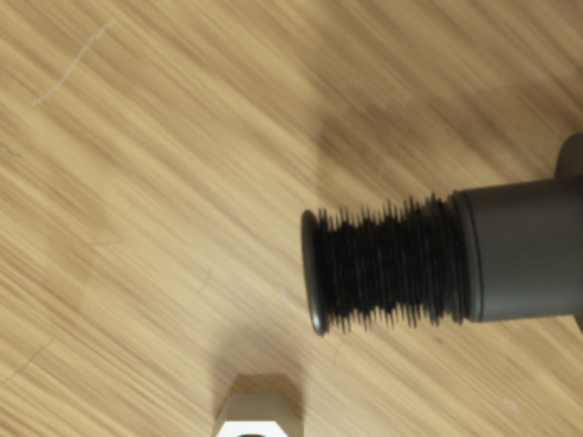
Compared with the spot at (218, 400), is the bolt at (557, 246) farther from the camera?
no
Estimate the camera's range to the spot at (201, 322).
around 12.3 centimeters
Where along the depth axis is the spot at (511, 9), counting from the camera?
around 9.8 centimeters
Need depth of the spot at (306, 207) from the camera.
around 11.2 centimeters
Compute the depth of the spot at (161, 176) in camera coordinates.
around 11.1 centimeters
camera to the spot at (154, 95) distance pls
around 10.6 centimeters
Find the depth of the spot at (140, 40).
around 10.2 centimeters
